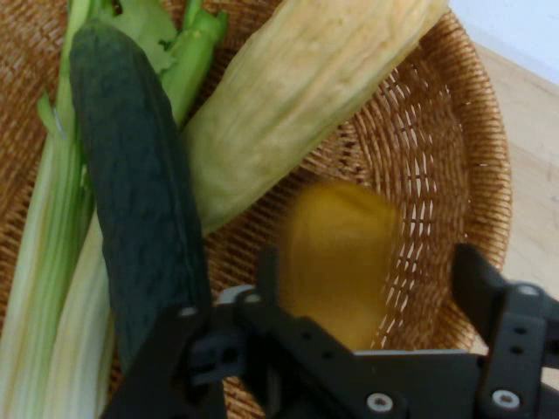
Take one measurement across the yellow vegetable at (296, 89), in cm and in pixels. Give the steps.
True size: about 5.2 cm
Edges: (246, 43), (336, 126)
Size in the image = sqrt((336 - 246)^2 + (126 - 43)^2) = 122 px
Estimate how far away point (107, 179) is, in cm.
21.0
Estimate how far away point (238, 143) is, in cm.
22.2
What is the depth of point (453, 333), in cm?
22.9
